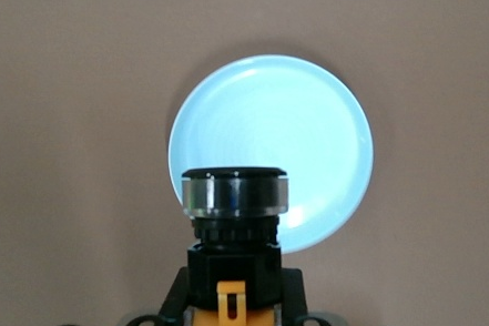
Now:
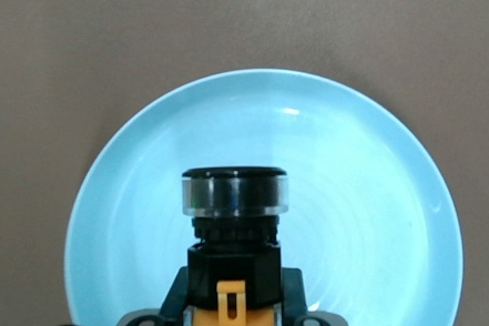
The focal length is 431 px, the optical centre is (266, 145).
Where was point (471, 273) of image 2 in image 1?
[380, 154]
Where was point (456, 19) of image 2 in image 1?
[366, 17]
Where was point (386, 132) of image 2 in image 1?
[330, 83]
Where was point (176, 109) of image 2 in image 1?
[218, 79]
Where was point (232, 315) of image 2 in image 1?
moved
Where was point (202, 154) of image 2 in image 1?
[232, 102]
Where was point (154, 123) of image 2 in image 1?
[207, 88]
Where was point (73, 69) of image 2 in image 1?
[156, 60]
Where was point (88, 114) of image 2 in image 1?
[167, 85]
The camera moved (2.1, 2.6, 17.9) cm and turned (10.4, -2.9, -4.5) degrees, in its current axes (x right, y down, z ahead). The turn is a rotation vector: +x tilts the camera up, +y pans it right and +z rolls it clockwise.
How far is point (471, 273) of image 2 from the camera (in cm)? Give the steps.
Match in image 1: (380, 154)
Lens distortion: small
Without the rotation = (380, 154) rotated by (-10.4, 2.9, 4.5) degrees = (402, 244)
Disparity in x = 402 - 471 = -69 px
Pixels from centre = 402 - 266 = 136 px
Depth = (focal length · move right - pixels from centre · move ahead) / disparity = (431 · 2.1 - 136 · 17.9) / (-69) = (905.1 - 2434.4) / (-69) = -1529.3 / (-69) = 22.2 cm
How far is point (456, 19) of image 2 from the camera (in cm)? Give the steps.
Match in image 1: (366, 17)
Lens distortion: small
Without the rotation = (366, 17) rotated by (-10.4, 2.9, 4.5) degrees = (392, 106)
Disparity in y = 106 - 19 = 87 px
Pixels from centre = 106 - 145 = -39 px
Depth = (focal length · move down - pixels from centre · move ahead) / disparity = (431 · 2.6 - (-39) · 17.9) / 87 = (1120.6 - (-698.1)) / 87 = 1818.7 / 87 = 20.9 cm
